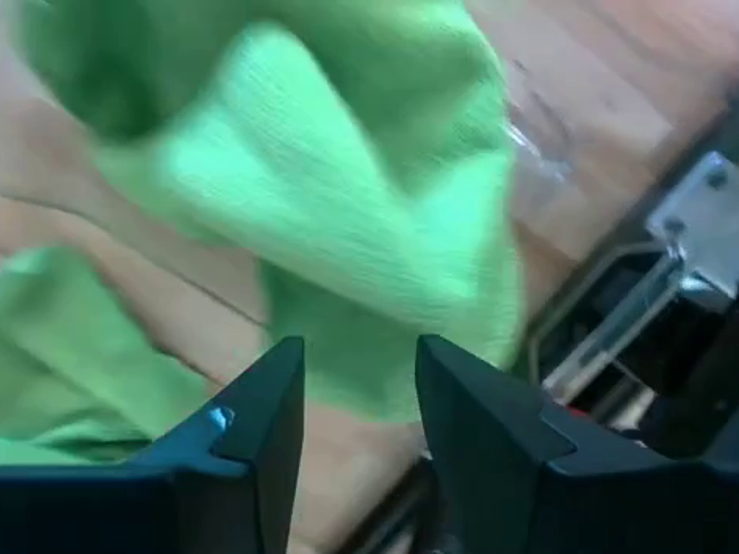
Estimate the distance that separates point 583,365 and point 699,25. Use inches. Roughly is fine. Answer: Measured point to point, point 583,365 and point 699,25 are 7 inches apart.
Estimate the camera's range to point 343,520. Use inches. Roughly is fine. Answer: From the viewpoint of this photo, point 343,520 is 14 inches away.
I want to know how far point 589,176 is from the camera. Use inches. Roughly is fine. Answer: Point 589,176 sits 11 inches from the camera.
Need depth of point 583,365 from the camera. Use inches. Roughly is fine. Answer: In this image, the depth of point 583,365 is roughly 12 inches.
